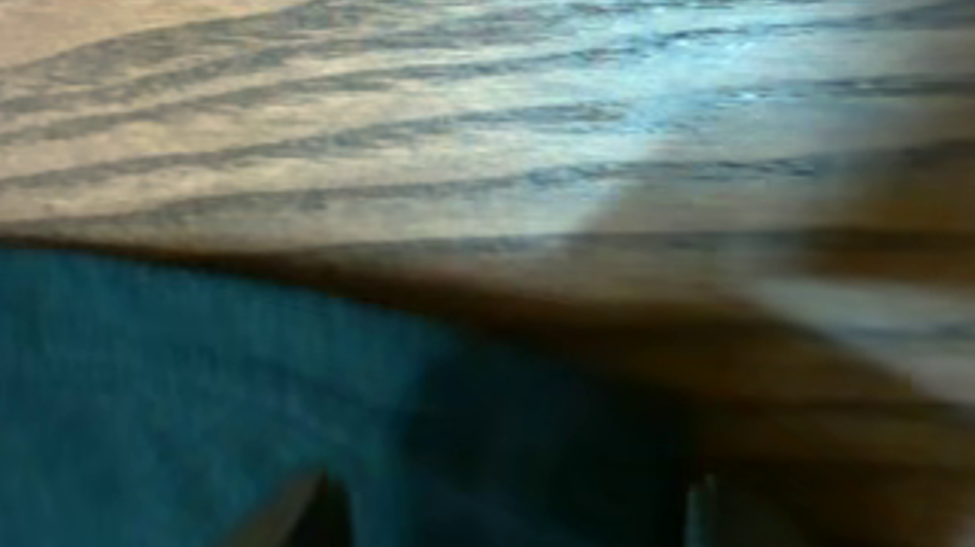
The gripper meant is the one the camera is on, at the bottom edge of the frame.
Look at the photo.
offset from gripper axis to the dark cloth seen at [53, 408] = Left: 7.3 cm, down: 2.9 cm
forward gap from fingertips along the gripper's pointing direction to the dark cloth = 5.3 cm
